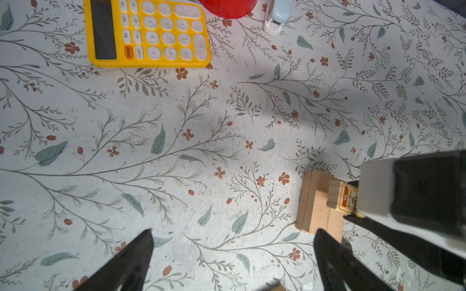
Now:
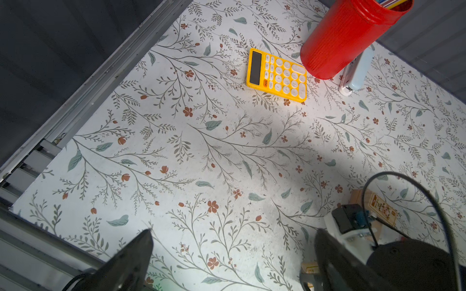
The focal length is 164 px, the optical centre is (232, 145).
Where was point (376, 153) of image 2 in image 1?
[330, 108]
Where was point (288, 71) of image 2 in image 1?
[168, 20]
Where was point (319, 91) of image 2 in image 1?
[232, 40]
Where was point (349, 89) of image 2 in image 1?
[276, 22]
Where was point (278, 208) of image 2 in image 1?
[196, 243]
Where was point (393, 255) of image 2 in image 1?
moved
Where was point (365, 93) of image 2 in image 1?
[305, 23]
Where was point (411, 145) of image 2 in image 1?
[375, 81]
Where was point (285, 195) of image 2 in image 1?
[204, 219]
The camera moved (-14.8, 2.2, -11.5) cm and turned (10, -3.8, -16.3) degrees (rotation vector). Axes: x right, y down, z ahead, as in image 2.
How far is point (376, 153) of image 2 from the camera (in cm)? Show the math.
Same point in image 1: (330, 108)
Lens distortion: small
Corrected for the turn = (330, 108) rotated by (-10, 3.8, 16.3) degrees = (347, 167)
Shift in x = 347 - 376 = -29 px
Pixels from centre = 347 - 232 = 115 px
Depth = (focal length * move right - pixels from centre * move ahead) / shift = (164 * (-14.8) - 115 * (-11.5)) / (-29) = (-2427.2 - (-1322.5)) / (-29) = -1104.7 / (-29) = 38.1 cm
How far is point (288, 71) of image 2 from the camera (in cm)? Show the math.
Same point in image 1: (168, 20)
Lens distortion: small, but non-square pixels can throw off triangulation
Depth ≈ 35.6 cm
